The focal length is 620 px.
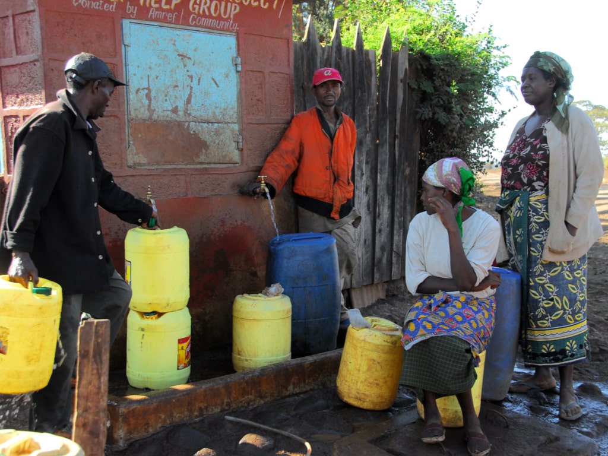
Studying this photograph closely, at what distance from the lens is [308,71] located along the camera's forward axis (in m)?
5.47

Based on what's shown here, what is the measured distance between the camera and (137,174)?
171 inches

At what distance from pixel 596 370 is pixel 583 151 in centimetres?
190

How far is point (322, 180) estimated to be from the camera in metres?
4.89

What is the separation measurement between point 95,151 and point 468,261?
7.07ft

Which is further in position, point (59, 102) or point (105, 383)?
point (59, 102)

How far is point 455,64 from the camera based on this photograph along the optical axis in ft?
21.0

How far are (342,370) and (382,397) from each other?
298 millimetres

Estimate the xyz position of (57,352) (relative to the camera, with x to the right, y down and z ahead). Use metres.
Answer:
(-1.26, 0.64, 3.16)

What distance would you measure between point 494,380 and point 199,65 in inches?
119

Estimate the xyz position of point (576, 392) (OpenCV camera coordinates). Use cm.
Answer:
(191, 115, 432)

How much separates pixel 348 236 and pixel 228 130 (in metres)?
1.30

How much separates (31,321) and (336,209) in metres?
2.70

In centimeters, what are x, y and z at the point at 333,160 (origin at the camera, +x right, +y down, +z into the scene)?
(24, -53, 487)

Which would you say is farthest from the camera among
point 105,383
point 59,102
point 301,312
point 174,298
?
point 301,312

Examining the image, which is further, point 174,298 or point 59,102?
point 174,298

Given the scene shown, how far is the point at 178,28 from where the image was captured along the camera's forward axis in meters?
4.43

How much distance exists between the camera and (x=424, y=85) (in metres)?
6.40

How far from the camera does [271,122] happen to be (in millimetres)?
4969

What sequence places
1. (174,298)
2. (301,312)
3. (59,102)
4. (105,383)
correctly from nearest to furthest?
(105,383)
(59,102)
(174,298)
(301,312)

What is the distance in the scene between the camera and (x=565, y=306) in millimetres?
3943

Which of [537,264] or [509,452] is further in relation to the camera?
[537,264]

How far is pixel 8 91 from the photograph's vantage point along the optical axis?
4035 mm
